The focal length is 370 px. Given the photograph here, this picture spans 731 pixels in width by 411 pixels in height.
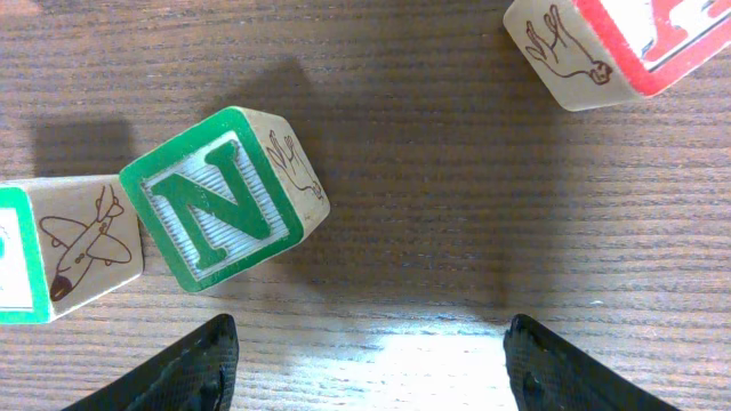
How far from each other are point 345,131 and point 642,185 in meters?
0.08

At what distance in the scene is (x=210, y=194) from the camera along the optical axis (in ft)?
0.23

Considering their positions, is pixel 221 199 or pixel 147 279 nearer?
pixel 221 199

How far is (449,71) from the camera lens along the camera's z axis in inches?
3.69

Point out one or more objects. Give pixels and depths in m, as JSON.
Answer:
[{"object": "red-lettered cube", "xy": [618, 46], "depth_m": 0.063}, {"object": "plane-picture cube", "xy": [69, 247], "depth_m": 0.082}]

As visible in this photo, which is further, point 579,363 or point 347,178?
point 347,178

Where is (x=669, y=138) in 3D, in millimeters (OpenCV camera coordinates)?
(76, -17, 92)

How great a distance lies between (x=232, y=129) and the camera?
2.69 inches

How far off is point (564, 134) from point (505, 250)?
0.110 ft

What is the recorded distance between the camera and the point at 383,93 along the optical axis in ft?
0.32

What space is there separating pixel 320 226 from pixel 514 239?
53 mm

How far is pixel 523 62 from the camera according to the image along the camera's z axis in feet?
0.30

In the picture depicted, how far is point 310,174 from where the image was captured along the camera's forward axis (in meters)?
0.09

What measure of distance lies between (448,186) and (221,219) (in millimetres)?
57

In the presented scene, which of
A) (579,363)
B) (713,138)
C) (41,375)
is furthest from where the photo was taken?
(41,375)

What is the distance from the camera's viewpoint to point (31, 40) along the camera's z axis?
101 millimetres

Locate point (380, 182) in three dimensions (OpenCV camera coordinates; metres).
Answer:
(0.003, -0.006, 0.100)

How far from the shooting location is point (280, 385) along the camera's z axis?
0.369 ft
